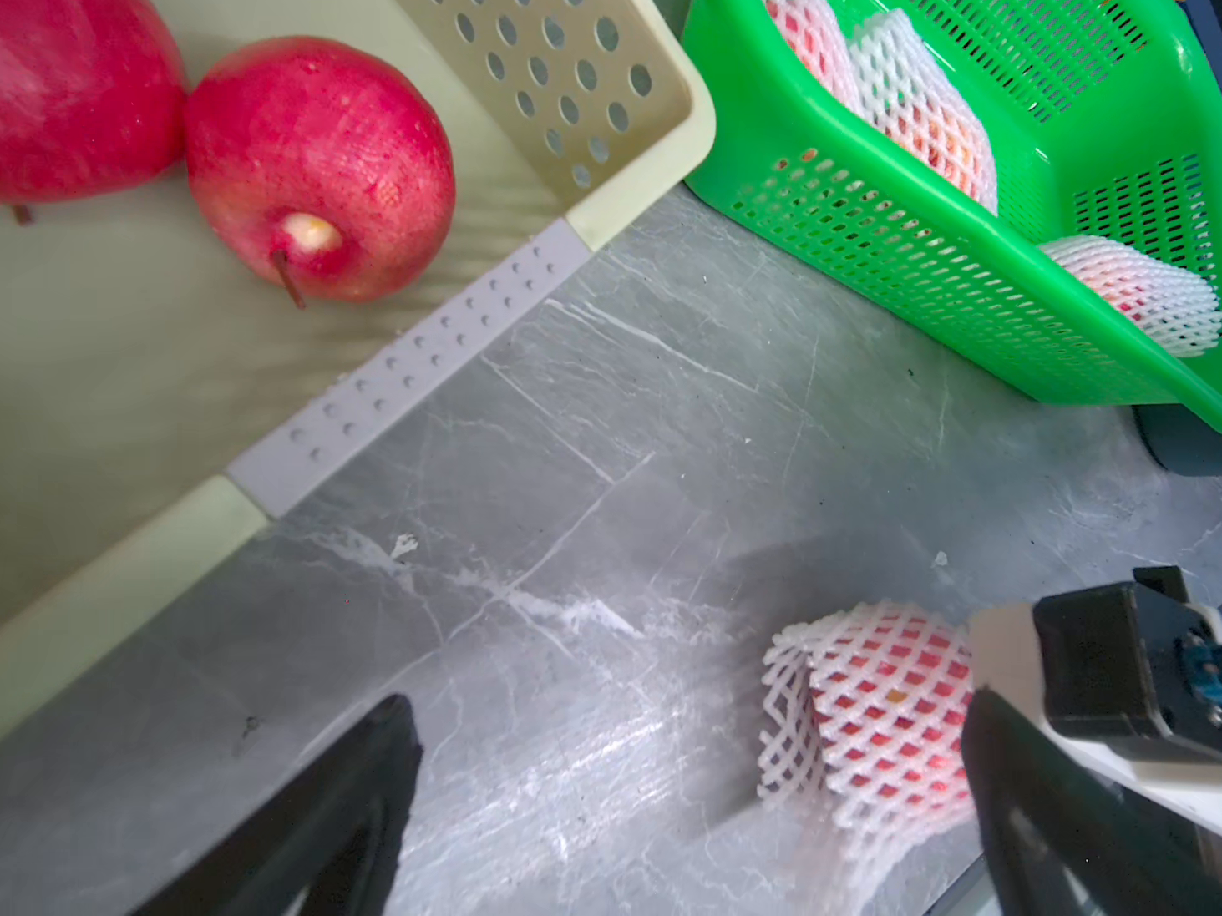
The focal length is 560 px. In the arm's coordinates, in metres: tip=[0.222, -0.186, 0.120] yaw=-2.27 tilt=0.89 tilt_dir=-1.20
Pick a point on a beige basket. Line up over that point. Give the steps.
Beige basket: pixel (113, 364)
Spot straight below the gripper: (531, 655)
Offset right in the picture ≈ -0.114 m
Offset up in the picture ≈ 0.072 m
Picture right, in the arm's axes = (cos(yaw), sin(yaw)) = (cos(-2.27), sin(-2.27)) = (-0.644, -0.765)
Picture up, in the arm's axes = (-sin(yaw), cos(yaw)) = (0.765, -0.644)
Move = offset right × picture right + offset up × picture up = -0.114 × (-0.644, -0.765) + 0.072 × (0.765, -0.644) = (0.128, 0.041) m
Goal = tip + move = (0.222, -0.186) + (0.128, 0.041) = (0.350, -0.145) m
Length of the move = √(0.128² + 0.041²) = 0.134 m
Lined up before moving (within 0.02 m)? 0.134 ≥ 0.02, so no
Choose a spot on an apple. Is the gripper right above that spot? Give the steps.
Apple: pixel (318, 145)
Spot straight below the gripper: (531, 655)
Offset right in the picture ≈ -0.072 m
Offset up in the picture ≈ 0.111 m
Picture right, in the arm's axes = (cos(yaw), sin(yaw)) = (cos(-2.27), sin(-2.27)) = (-0.644, -0.765)
Picture up, in the arm's axes = (-sin(yaw), cos(yaw)) = (0.765, -0.644)
Move = offset right × picture right + offset up × picture up = -0.072 × (-0.644, -0.765) + 0.111 × (0.765, -0.644) = (0.131, -0.016) m
Goal = tip + move = (0.222, -0.186) + (0.131, -0.016) = (0.353, -0.202) m
Length of the move = √(0.131² + (-0.016)²) = 0.132 m
Lined up (within 0.02 m)? 0.132 ≥ 0.02, so no
